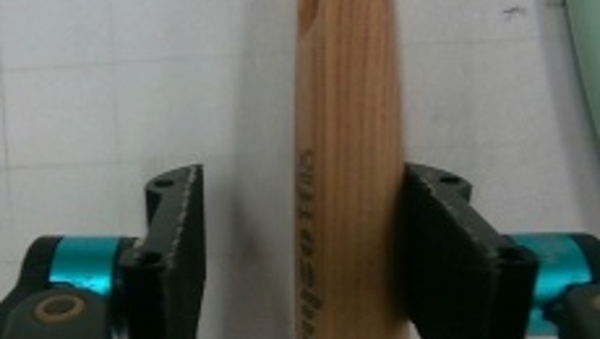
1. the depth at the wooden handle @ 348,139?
roughly 95 mm
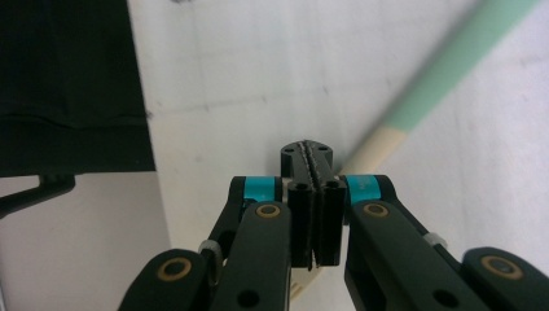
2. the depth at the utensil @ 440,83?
roughly 103 mm
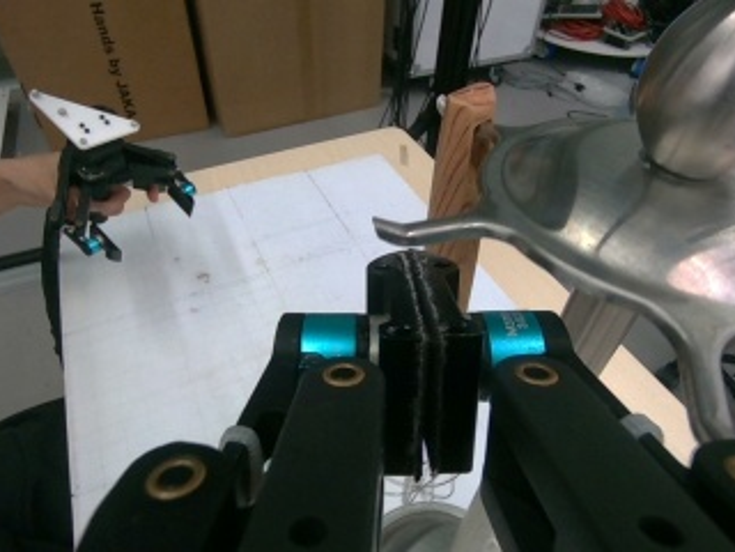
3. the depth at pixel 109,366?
roughly 533 mm
